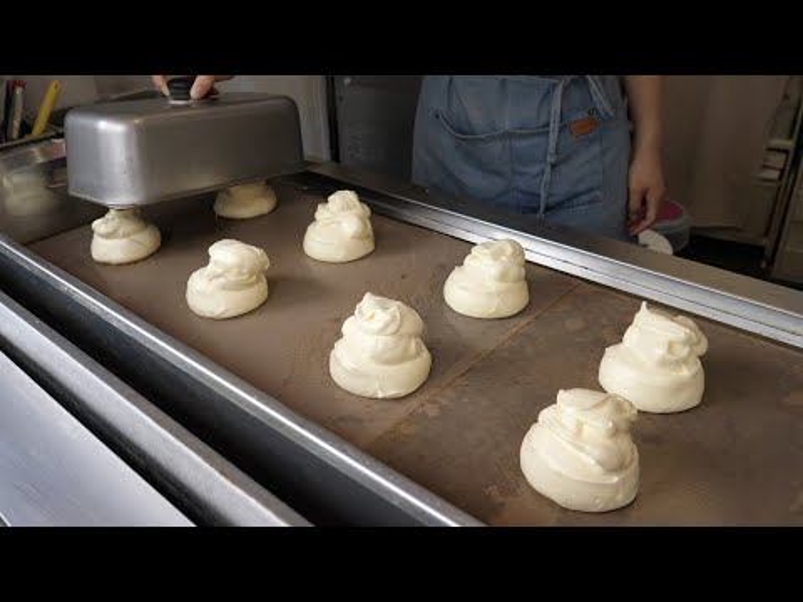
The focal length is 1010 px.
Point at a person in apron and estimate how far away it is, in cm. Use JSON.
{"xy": [544, 146], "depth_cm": 177.4}
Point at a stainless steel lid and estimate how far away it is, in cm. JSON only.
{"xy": [179, 146], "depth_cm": 151.6}
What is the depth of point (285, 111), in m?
1.63
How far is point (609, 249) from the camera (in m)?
1.50
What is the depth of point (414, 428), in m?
1.29
